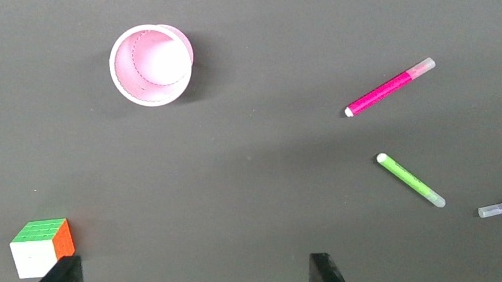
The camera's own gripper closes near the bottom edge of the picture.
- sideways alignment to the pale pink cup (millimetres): left: 84
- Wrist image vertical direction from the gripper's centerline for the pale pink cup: up
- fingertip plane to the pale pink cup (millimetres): 364
